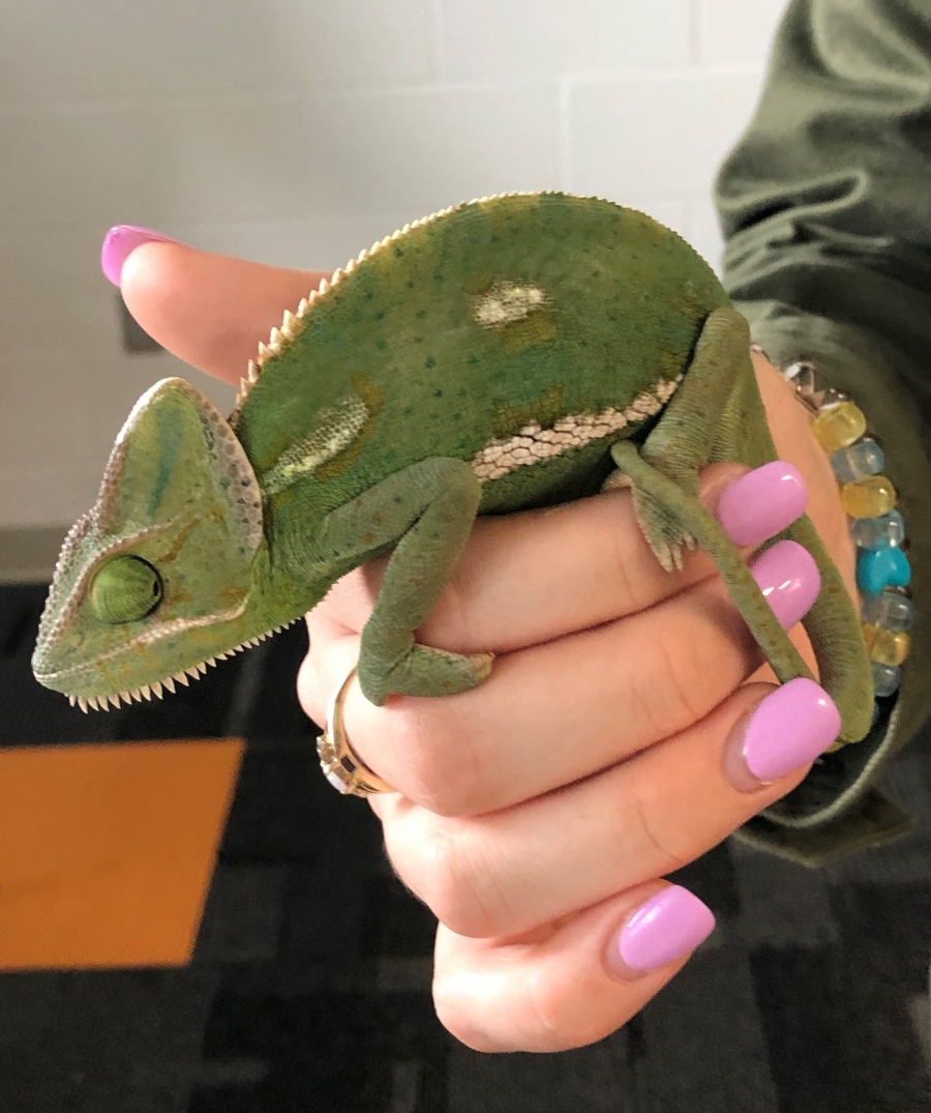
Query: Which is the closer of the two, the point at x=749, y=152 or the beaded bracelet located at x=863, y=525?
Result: The beaded bracelet located at x=863, y=525 is closer.
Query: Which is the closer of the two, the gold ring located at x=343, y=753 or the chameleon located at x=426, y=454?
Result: The chameleon is closer.
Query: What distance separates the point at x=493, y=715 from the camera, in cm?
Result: It's about 18.4 centimetres away.
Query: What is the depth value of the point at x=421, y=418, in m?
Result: 0.170 metres from the camera.
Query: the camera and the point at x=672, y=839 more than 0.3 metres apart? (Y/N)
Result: N
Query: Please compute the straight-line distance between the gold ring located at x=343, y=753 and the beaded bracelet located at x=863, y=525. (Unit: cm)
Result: Just about 9.1 centimetres.
